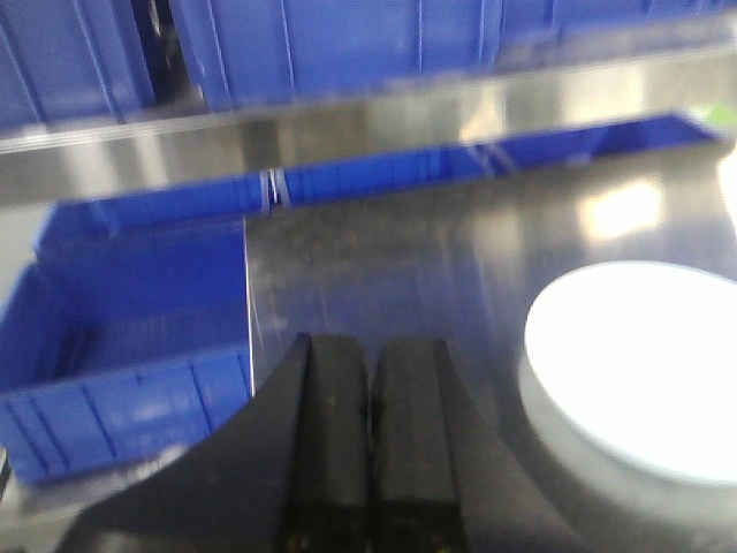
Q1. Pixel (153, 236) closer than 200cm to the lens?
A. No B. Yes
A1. B.

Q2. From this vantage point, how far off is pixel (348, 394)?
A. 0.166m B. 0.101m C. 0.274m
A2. B.

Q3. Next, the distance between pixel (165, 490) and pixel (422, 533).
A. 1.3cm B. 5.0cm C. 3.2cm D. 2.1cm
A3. C.

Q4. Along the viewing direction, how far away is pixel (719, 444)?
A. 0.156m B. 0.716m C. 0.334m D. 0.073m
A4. C.

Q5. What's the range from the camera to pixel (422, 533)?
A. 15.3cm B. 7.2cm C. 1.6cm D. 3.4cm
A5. B.

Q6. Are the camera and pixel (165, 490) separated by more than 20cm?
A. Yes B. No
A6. B.

